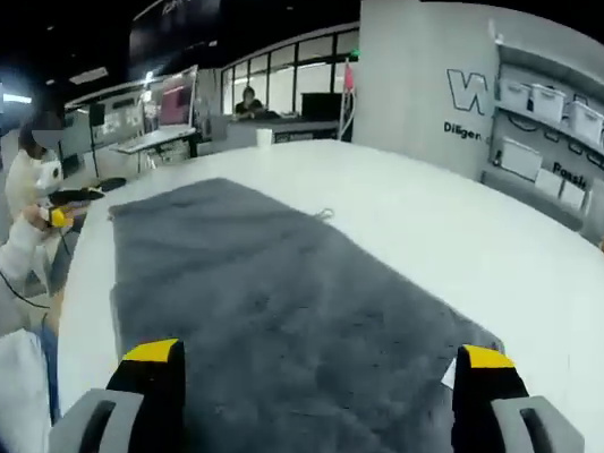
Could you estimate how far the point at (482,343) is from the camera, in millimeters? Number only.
177
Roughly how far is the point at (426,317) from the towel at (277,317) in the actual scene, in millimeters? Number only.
158
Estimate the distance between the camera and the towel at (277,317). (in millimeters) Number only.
223
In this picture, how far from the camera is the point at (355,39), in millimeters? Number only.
2906
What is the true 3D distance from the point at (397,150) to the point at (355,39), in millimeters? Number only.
2152
